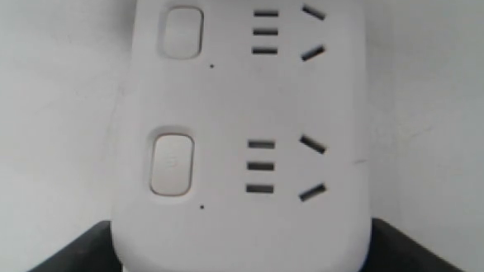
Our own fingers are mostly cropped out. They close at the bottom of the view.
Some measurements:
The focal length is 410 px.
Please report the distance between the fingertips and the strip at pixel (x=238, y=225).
2.6 cm
